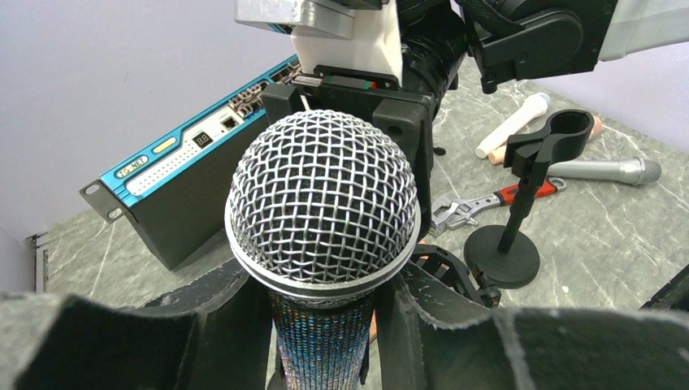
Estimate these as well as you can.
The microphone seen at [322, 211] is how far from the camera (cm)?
8.2 cm
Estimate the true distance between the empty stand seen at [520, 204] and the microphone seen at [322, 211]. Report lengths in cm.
42.7 cm
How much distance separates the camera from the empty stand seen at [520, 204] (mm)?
443 mm
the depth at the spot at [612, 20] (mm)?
200 mm
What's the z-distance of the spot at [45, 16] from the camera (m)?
0.512 m
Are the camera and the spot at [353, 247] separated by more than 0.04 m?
yes
